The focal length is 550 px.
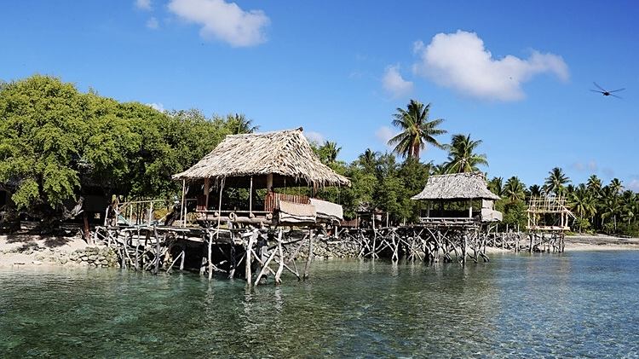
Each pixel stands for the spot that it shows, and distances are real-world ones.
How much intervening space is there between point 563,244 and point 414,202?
2275 cm

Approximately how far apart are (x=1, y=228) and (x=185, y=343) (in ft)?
74.9

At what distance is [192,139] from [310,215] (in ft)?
40.0

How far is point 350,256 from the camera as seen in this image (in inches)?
1601

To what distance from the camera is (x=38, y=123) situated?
2670 centimetres

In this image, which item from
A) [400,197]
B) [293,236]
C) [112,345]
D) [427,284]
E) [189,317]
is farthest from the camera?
[400,197]

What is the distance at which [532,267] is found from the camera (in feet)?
124

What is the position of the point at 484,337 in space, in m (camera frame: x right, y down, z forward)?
(4.43, 4.24, 14.73)

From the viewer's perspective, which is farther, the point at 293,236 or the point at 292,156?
the point at 293,236

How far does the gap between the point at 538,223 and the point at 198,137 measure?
54.7m

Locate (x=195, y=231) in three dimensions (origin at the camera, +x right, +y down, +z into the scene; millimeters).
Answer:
(-5559, 2331, 24578)

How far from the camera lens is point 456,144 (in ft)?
198

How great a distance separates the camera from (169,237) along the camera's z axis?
27.8 metres

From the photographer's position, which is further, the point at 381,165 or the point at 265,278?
the point at 381,165

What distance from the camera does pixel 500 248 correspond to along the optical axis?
5694 centimetres

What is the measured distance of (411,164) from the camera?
5125 cm

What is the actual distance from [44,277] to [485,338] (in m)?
18.1

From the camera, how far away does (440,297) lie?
70.5 ft

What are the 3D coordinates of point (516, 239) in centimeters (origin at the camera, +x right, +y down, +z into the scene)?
(2076, 628, 5769)

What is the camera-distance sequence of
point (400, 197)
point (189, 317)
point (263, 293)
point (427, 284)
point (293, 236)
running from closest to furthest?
point (189, 317) < point (263, 293) < point (427, 284) < point (293, 236) < point (400, 197)

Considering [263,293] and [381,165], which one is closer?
[263,293]

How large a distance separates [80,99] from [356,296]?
1822 centimetres

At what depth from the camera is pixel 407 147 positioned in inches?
2242
